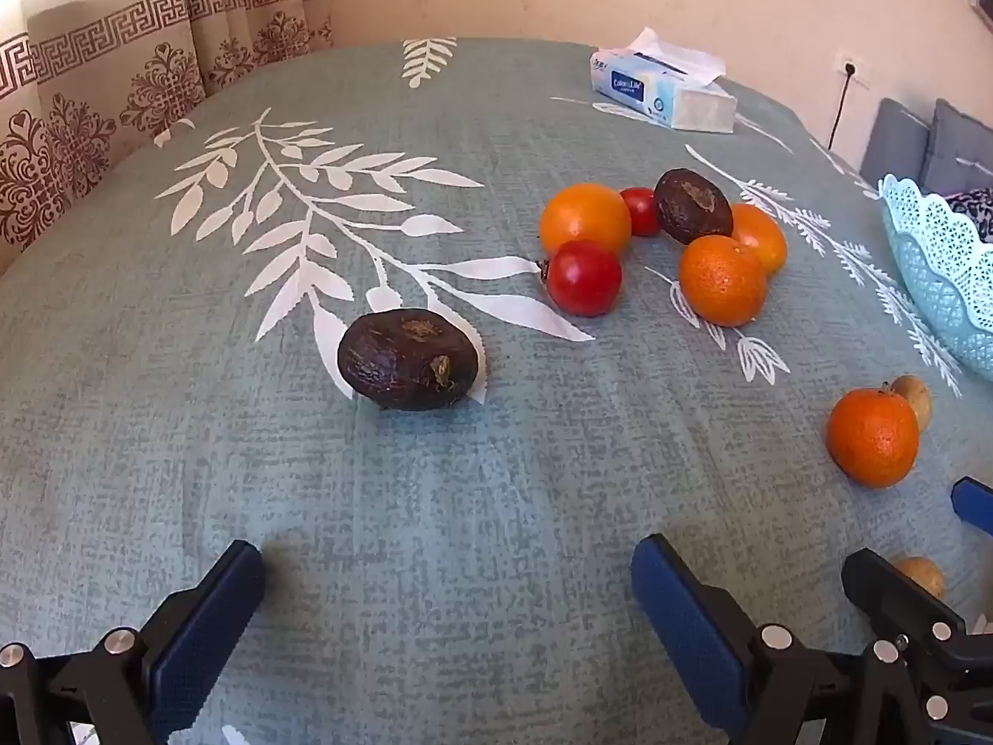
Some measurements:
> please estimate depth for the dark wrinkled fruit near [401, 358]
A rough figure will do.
The depth is 12 centimetres.
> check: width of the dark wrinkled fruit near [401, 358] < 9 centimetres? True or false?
True
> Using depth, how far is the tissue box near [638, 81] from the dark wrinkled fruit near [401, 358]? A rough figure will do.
38 centimetres
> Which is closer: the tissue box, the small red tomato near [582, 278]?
The small red tomato is closest.
